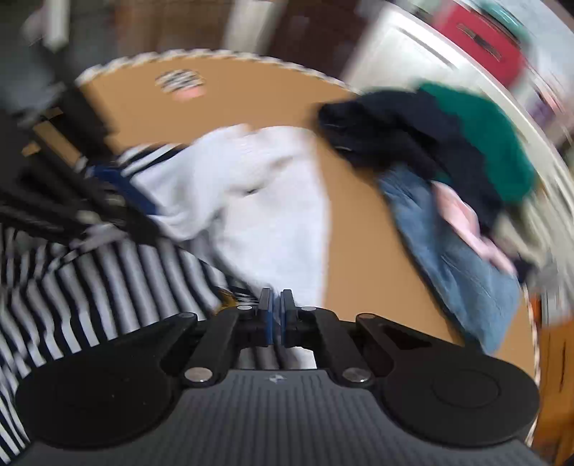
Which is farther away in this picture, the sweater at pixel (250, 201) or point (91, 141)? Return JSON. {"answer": "sweater at pixel (250, 201)"}
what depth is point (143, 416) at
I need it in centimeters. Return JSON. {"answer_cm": 3.9}
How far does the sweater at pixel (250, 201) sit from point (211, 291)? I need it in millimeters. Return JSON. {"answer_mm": 82}
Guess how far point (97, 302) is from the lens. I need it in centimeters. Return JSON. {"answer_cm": 13.9}
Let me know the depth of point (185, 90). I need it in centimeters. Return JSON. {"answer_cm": 27.9}
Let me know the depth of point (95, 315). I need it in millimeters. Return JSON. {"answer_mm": 134}
